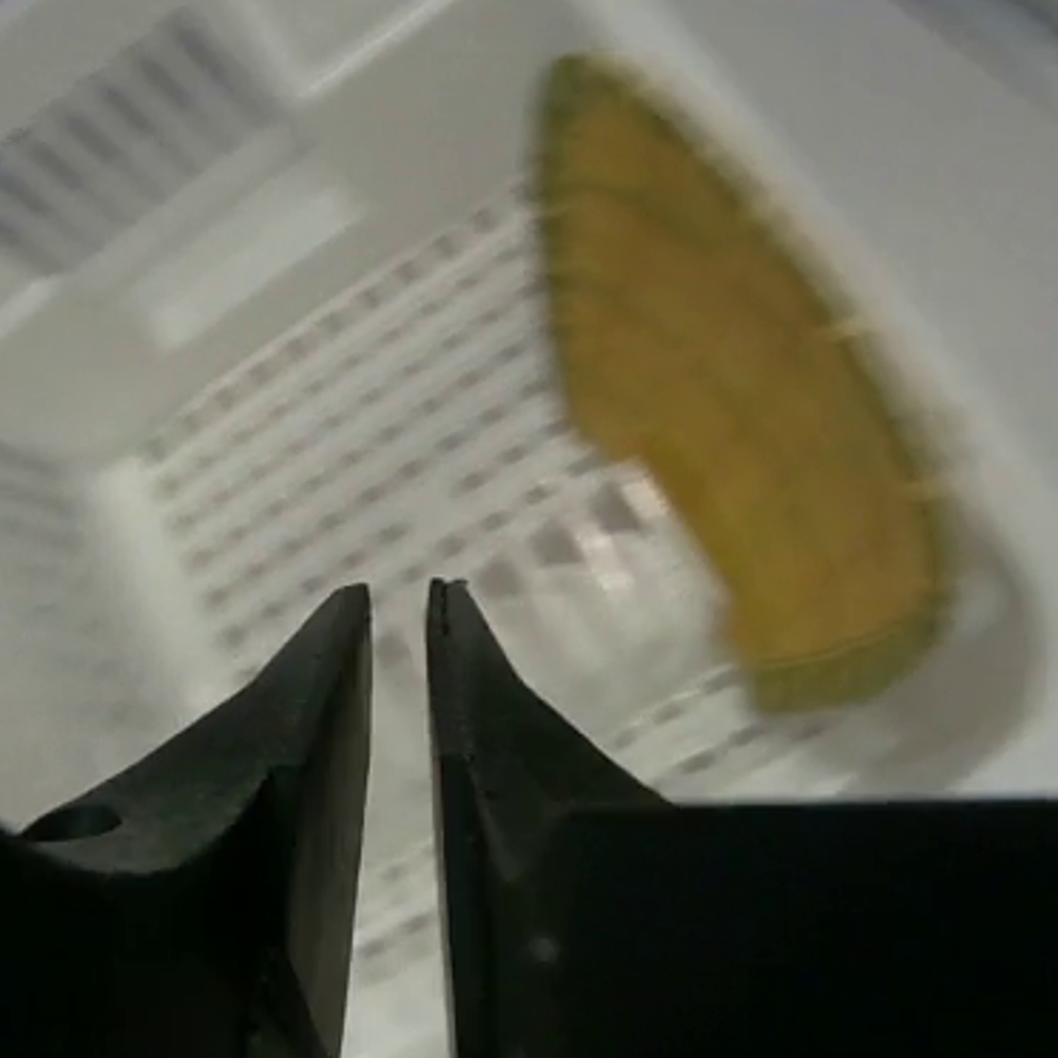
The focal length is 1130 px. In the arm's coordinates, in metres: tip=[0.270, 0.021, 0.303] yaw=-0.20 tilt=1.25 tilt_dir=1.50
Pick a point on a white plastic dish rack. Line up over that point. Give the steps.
White plastic dish rack: at (163, 282)
Where the gripper would land: (728, 770)
Offset right in the image: about -0.232 m
Offset up in the image: about 0.228 m
Image right, in the arm's axes = (cos(yaw), sin(yaw)) = (cos(-0.20), sin(-0.20)) = (0.980, -0.199)
Image up, in the arm's axes = (-sin(yaw), cos(yaw)) = (0.199, 0.980)
Move = offset right * image right + offset up * image up = -0.232 * (0.980, -0.199) + 0.228 * (0.199, 0.980) = (-0.182, 0.270) m
Goal = tip + move = (0.270, 0.021) + (-0.182, 0.270) = (0.088, 0.291) m
Length of the move = sqrt((-0.182)^2 + 0.270^2) = 0.326 m
Lined up to begin with (within 0.02 m)? 0.326 >= 0.02, so no
